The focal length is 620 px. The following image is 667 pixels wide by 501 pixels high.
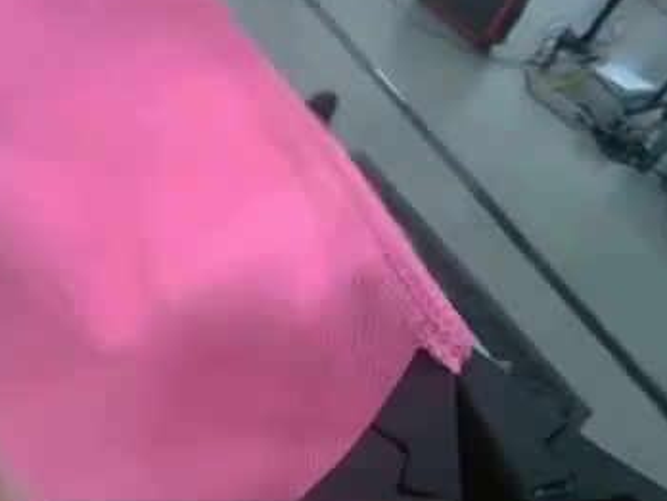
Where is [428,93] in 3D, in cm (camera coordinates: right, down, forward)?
(41.6, -68.1, 270.2)

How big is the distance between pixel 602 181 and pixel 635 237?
343 millimetres

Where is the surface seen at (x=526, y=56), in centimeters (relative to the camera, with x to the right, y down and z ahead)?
(104.5, -104.7, 332.0)

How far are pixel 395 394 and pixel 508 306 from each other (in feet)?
6.420

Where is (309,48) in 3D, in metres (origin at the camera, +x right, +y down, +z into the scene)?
(-0.093, -0.822, 2.586)

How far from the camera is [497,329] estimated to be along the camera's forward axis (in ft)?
3.113

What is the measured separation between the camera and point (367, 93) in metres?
2.517

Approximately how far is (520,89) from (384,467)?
10.709 feet

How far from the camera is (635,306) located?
7.148 feet

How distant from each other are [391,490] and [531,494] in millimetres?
14

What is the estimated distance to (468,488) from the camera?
0.082 m

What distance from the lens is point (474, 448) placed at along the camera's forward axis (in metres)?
0.080

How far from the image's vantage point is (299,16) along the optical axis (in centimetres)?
274.5

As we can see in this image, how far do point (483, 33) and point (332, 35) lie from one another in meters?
0.842

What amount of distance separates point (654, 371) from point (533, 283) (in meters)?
0.487

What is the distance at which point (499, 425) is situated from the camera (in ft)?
0.241

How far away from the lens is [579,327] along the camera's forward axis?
2002 millimetres

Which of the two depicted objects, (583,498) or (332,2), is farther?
(332,2)

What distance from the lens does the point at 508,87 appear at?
3.048 meters
